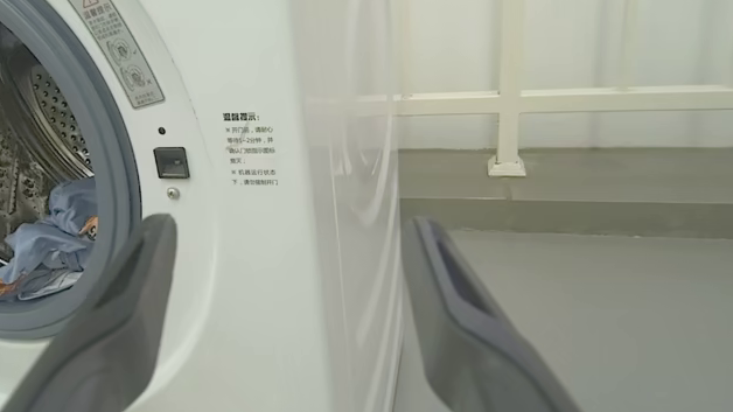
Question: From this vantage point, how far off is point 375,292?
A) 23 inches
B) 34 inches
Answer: A

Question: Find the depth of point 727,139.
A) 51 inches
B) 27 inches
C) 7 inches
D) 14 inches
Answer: A

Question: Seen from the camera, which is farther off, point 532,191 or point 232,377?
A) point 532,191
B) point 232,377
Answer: A

